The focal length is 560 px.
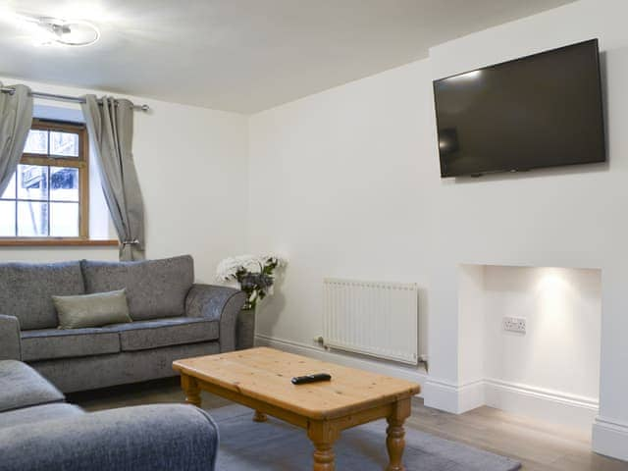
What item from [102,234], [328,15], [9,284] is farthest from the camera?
[102,234]

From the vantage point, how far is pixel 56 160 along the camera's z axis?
15.1 ft

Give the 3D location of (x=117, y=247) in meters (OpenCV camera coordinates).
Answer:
(-1.65, 0.10, 4.70)

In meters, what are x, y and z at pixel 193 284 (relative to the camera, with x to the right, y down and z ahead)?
(-0.99, 0.40, 4.60)

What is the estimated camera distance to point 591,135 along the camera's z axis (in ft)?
8.86

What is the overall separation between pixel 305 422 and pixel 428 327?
1.71m

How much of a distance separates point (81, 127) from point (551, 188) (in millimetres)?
3750

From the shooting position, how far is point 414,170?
386 cm

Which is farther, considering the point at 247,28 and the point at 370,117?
the point at 370,117

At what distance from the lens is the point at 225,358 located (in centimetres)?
308

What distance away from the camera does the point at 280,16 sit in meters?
3.04

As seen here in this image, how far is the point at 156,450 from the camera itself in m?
1.03

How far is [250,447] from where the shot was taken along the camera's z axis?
9.17 feet

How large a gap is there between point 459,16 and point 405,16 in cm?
29

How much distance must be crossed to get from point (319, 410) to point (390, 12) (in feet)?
6.84

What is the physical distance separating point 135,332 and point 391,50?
8.16 feet

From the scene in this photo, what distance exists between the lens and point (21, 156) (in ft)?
14.0

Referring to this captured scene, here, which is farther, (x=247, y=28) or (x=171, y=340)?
(x=171, y=340)

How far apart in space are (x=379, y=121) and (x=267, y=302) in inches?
81.2

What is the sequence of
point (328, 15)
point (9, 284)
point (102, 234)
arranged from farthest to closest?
point (102, 234)
point (9, 284)
point (328, 15)

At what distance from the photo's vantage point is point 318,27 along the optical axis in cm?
321

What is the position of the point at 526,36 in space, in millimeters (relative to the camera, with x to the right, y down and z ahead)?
(1159, -1084, 3047)

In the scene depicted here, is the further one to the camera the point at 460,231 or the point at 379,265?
the point at 379,265
